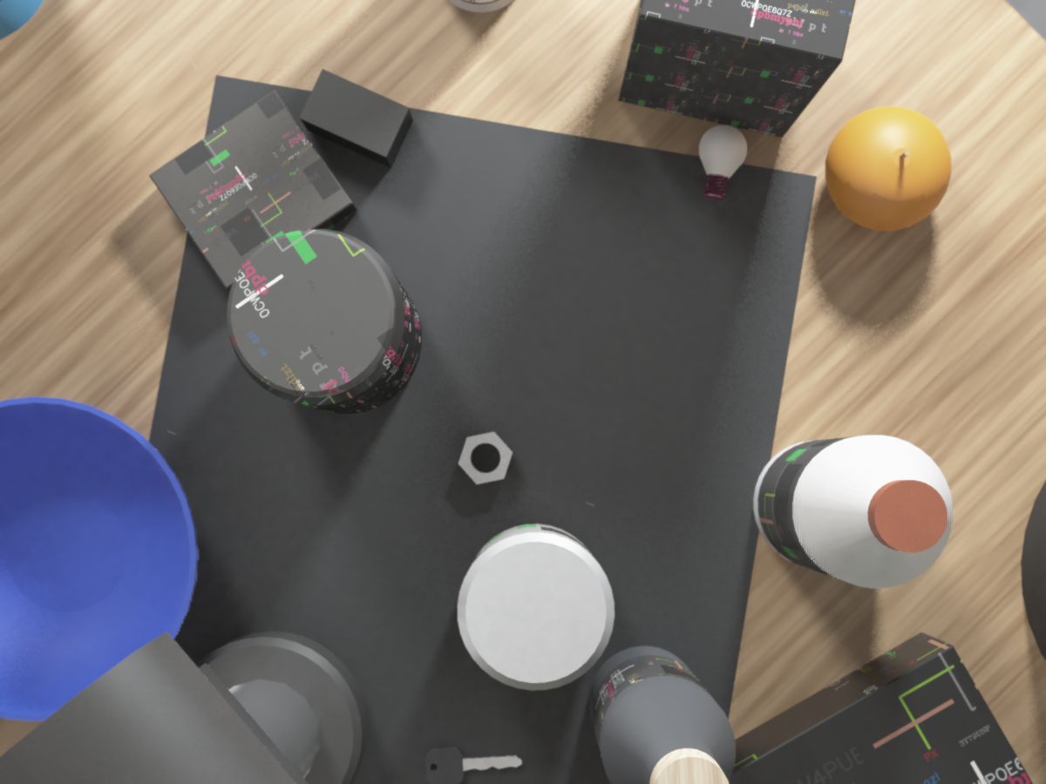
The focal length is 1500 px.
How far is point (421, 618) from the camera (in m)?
0.811
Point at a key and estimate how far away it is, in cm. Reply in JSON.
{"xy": [458, 764], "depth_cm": 80.4}
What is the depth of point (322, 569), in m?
0.812
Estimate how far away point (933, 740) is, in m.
0.747
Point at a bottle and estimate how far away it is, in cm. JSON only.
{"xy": [855, 509], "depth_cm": 64.3}
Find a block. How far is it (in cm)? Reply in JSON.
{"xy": [356, 118], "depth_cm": 79.4}
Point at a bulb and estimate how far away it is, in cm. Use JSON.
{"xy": [721, 158], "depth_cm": 80.0}
